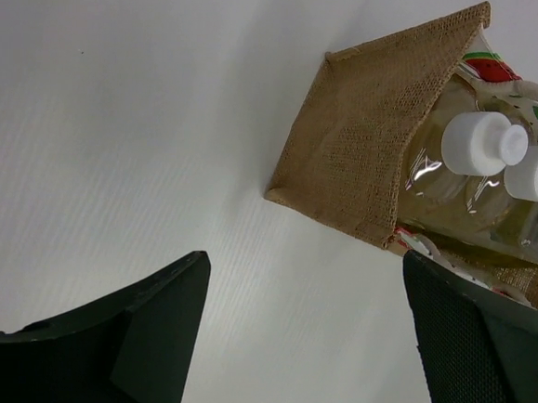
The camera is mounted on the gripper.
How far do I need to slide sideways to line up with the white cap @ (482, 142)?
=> 8.5 cm to the right.
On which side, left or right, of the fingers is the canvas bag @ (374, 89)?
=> Right.
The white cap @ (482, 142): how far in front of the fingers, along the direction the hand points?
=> 5.5 cm.
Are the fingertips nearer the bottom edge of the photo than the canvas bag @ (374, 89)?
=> Yes.
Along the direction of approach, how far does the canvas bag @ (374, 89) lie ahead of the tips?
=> 13.4 cm.
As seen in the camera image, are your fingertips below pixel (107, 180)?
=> Yes.
